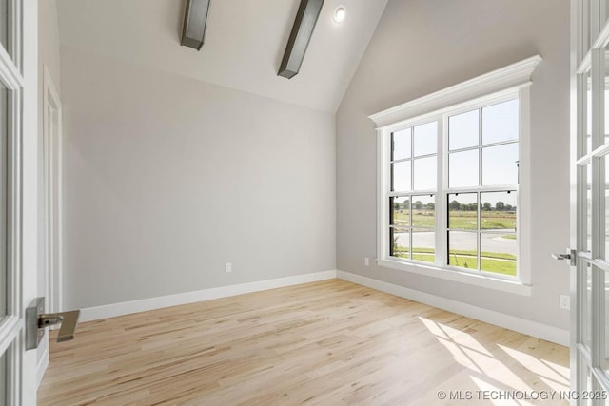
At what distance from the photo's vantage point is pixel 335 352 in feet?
7.89

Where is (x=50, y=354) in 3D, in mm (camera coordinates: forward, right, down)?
(2395, -1988, 1186)

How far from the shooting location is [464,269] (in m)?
3.24

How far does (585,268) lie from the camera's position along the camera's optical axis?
3.77 feet

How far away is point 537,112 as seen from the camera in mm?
2643

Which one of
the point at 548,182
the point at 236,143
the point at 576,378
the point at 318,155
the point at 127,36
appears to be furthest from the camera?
the point at 318,155

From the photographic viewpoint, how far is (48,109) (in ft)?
8.59

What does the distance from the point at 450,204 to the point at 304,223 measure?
2040 millimetres

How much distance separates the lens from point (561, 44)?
8.14 ft

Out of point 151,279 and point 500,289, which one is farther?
point 151,279

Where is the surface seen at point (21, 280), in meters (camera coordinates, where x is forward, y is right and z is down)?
(0.60, -0.55, 0.15)

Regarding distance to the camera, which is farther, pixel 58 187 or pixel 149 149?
pixel 149 149

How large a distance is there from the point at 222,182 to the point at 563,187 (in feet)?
11.3

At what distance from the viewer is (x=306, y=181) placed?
183 inches

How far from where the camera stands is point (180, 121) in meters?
3.61

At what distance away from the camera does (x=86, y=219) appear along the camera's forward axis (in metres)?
3.08

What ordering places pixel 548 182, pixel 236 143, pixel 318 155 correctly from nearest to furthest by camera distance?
pixel 548 182
pixel 236 143
pixel 318 155

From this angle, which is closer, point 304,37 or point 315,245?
point 304,37

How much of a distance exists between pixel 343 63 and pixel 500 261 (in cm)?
321

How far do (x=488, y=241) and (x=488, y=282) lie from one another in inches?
16.5

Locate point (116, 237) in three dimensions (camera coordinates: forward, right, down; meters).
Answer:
(3.24, -1.99, 0.36)

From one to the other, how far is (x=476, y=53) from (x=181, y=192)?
11.5 feet

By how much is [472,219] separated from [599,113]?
235 centimetres
